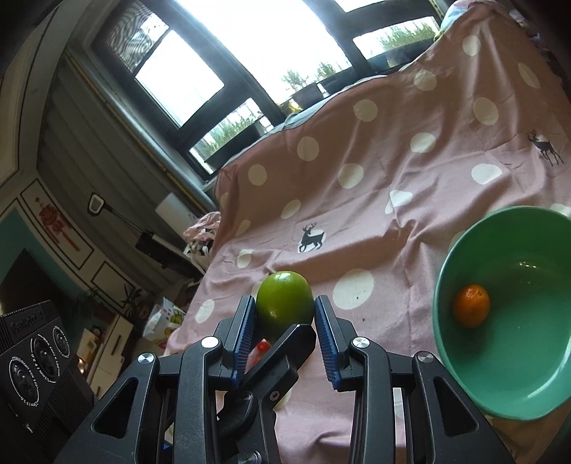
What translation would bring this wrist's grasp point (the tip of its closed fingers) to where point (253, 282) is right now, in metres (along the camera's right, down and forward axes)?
(-0.063, 0.039, 0.307)

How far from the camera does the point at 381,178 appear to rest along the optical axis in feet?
1.400

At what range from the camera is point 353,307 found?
0.950 feet

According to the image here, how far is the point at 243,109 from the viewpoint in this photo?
1.122m

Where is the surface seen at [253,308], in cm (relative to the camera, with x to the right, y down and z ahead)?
(-1.6, 3.4, 11.2)

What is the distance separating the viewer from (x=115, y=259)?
6.023 ft

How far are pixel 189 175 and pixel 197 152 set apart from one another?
19.0 centimetres

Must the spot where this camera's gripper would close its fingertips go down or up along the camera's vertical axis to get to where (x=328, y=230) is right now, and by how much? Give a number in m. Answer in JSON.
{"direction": "up", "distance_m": 0.066}

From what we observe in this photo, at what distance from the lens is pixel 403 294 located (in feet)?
0.812

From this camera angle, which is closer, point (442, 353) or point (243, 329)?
point (243, 329)

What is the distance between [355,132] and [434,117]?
0.692 feet

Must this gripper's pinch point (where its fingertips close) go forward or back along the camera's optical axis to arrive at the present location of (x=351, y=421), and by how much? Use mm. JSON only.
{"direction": "forward", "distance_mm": 42}

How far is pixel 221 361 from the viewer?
73mm

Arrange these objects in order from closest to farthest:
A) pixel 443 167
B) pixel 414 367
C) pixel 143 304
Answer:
pixel 414 367 < pixel 443 167 < pixel 143 304

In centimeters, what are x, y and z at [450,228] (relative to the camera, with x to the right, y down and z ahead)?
(22.4, -2.2, 23.6)

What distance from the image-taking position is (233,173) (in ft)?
2.284

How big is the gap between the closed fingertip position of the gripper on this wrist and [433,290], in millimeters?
173

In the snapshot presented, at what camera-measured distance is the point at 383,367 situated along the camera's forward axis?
0.204 feet

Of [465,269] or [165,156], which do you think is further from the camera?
[165,156]

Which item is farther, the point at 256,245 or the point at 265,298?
the point at 256,245

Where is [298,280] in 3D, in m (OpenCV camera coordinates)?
(0.008, 0.019, 0.118)

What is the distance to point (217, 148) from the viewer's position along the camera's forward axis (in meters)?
1.336

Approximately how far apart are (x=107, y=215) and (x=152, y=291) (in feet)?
3.205

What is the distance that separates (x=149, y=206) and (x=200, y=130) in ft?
2.070

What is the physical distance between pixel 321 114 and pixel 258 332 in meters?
0.595

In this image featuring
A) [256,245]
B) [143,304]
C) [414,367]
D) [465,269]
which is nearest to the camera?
[414,367]

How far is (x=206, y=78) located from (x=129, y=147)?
632 mm
